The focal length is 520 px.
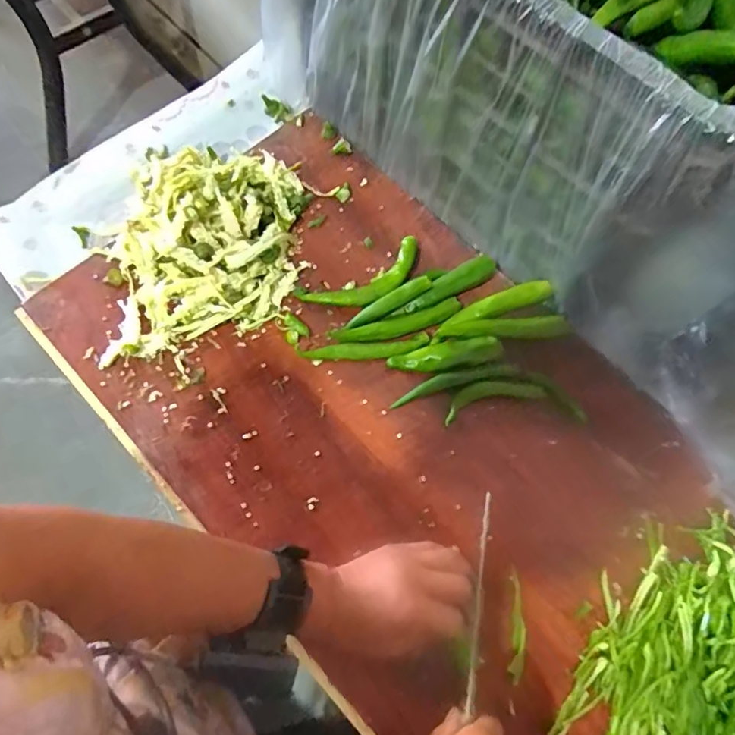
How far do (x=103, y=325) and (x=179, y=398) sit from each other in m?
0.112

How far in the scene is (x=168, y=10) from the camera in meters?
1.452

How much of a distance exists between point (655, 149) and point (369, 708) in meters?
0.467

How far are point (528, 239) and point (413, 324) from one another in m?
0.138

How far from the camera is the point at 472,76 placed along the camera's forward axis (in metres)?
0.417

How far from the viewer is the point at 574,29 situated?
0.332 meters

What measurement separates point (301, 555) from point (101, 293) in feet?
1.118

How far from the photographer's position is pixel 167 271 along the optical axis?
529 mm

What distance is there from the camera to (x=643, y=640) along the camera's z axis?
423 millimetres

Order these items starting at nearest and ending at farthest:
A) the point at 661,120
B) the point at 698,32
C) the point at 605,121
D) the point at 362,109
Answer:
the point at 661,120
the point at 605,121
the point at 698,32
the point at 362,109

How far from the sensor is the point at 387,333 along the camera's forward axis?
1.714 ft

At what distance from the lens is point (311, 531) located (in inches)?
18.28

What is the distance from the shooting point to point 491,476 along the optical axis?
0.486m

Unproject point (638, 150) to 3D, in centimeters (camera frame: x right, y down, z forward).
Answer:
(17.7, -14.1, 34.1)

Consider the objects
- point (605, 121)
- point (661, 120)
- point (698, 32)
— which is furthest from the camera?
point (698, 32)

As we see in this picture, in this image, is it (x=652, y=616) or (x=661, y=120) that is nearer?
(x=661, y=120)

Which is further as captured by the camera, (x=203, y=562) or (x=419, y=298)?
(x=419, y=298)

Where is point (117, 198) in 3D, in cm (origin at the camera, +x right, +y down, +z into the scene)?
(-26.9, -18.2, 57.6)

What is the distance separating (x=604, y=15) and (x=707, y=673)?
0.512 m

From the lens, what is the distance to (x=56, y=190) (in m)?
0.576

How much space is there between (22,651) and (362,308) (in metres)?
0.386

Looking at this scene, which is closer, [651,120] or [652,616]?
[651,120]

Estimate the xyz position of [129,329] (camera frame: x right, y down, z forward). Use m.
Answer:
(-0.231, -0.036, 0.516)
